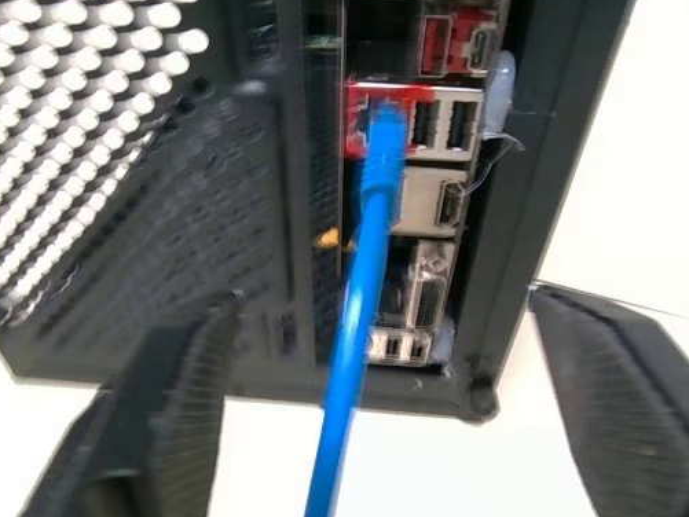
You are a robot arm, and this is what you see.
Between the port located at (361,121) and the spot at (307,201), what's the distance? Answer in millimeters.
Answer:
Around 29 mm.
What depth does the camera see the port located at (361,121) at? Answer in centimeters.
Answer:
Around 13.8 cm.
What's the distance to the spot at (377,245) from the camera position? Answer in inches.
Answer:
Around 4.0 in.
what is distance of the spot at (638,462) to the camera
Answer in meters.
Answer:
Around 0.070 m.
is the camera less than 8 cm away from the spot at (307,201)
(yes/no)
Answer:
No.
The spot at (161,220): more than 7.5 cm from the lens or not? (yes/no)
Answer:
Yes.
